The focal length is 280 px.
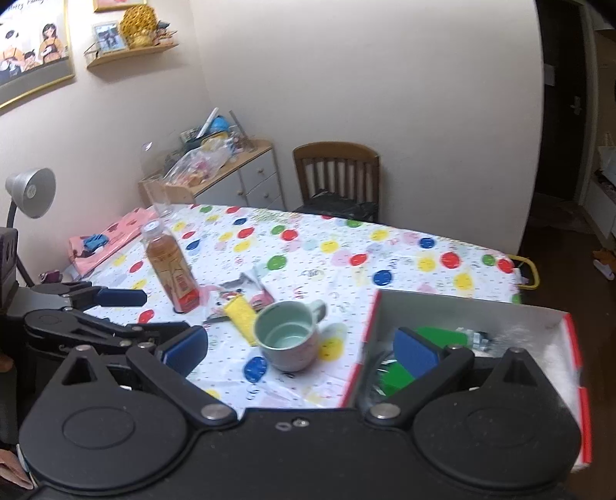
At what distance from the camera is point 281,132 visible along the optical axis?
131.5cm

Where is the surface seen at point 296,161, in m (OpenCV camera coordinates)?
(-0.028, -0.491, 1.344)

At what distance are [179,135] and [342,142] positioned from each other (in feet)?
2.464

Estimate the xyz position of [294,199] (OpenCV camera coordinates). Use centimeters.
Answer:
(-4.0, -34.0, 153.6)

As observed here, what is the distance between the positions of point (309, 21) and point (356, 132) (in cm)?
56.4

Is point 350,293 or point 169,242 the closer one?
point 169,242

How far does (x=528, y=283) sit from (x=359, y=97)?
3.734 ft

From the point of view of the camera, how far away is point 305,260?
1.975 feet

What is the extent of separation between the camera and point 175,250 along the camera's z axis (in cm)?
47.2

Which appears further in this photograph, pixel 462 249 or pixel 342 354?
pixel 462 249

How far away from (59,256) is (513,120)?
1.845 m

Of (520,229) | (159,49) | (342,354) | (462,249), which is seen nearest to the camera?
(342,354)

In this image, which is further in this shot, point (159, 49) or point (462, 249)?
point (159, 49)

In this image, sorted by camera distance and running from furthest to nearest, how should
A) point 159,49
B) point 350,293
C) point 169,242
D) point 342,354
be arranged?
point 159,49, point 350,293, point 169,242, point 342,354

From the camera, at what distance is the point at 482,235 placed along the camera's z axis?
117.6 centimetres

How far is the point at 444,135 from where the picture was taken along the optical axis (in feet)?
3.297

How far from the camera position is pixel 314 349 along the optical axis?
379 mm

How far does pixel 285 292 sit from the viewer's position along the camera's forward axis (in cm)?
53.4

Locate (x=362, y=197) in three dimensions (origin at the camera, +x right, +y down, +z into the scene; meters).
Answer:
(0.279, -0.298, 1.278)

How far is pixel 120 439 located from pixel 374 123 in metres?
1.291

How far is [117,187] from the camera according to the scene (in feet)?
3.240

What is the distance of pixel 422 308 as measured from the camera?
34.2 centimetres

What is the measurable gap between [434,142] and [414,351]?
3.920 feet
